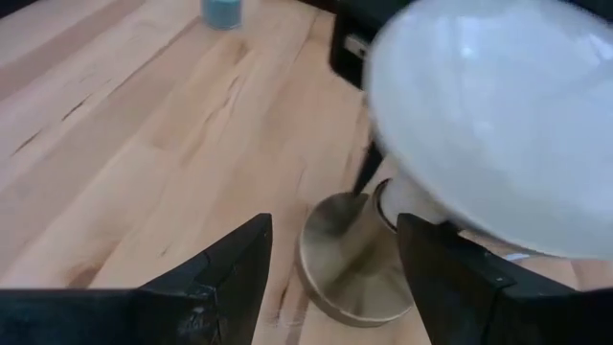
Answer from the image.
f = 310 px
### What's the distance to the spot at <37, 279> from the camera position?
0.184 m

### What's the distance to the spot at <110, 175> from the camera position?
0.232 m

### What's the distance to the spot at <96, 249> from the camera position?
0.200 m

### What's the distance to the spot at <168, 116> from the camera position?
0.276 m

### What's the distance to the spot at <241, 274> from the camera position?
0.075 m

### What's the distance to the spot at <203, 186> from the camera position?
0.244 m

